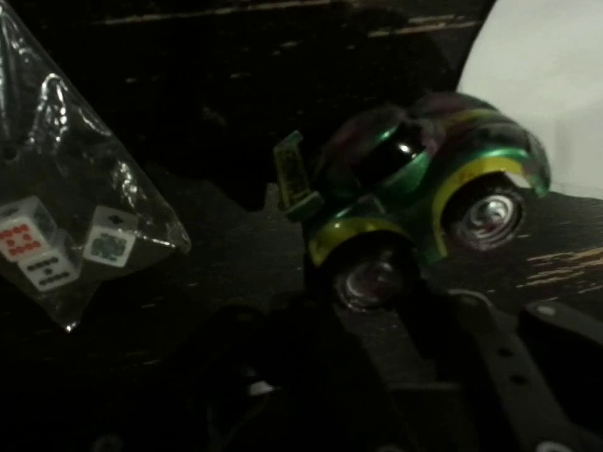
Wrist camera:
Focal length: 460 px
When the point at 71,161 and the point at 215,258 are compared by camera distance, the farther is the point at 215,258.
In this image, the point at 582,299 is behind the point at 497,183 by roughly 16.2 cm.
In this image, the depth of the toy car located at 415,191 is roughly 13.5 cm.
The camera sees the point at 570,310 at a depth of 12.5 cm.
